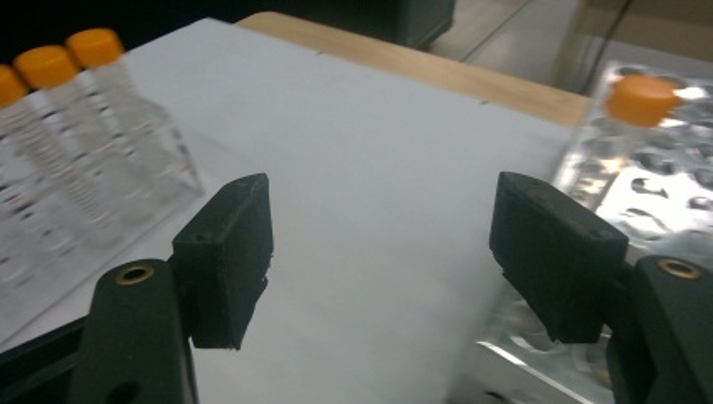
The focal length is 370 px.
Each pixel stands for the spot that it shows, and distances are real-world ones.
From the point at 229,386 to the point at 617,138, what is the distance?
8.12 inches

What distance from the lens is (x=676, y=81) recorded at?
0.234 metres

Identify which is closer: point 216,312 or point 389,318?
point 216,312

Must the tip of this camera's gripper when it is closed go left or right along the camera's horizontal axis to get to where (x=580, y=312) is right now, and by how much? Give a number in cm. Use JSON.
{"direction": "right", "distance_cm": 3.7}

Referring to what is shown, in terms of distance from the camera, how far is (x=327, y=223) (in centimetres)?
25.5

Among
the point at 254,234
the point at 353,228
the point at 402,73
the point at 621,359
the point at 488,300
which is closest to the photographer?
the point at 621,359

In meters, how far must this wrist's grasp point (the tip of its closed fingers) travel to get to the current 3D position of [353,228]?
0.140

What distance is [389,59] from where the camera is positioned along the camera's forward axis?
1.499 feet

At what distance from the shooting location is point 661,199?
16.5 cm

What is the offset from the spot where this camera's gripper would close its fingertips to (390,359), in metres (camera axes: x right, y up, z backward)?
(0.010, -0.076, -0.080)

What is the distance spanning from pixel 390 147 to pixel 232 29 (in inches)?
12.30

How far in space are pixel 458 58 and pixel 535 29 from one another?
0.630 m

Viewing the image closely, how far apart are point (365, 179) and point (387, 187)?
1.9 centimetres

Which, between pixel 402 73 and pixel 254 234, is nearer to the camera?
pixel 254 234

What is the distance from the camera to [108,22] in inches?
29.06

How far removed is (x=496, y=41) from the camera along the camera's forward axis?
2.019 meters

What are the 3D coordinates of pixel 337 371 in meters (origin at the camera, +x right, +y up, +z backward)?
(-0.010, -0.088, -0.189)

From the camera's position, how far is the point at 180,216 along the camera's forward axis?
261 millimetres

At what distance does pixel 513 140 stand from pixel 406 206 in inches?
4.84

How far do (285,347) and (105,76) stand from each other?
17.6 centimetres

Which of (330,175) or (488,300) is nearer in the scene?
(488,300)

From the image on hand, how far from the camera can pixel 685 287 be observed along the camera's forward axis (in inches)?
2.32

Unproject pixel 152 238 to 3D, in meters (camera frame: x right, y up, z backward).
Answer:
(-0.139, -0.025, -0.248)

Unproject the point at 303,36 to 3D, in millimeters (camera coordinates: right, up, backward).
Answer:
(-73, 230, -506)

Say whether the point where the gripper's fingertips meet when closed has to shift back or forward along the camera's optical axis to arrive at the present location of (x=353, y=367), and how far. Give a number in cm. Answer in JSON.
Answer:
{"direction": "forward", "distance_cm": 7.7}

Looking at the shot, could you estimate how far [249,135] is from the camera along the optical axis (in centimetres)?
32.4

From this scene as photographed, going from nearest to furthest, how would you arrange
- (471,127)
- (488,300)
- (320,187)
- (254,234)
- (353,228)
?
1. (254,234)
2. (488,300)
3. (353,228)
4. (320,187)
5. (471,127)
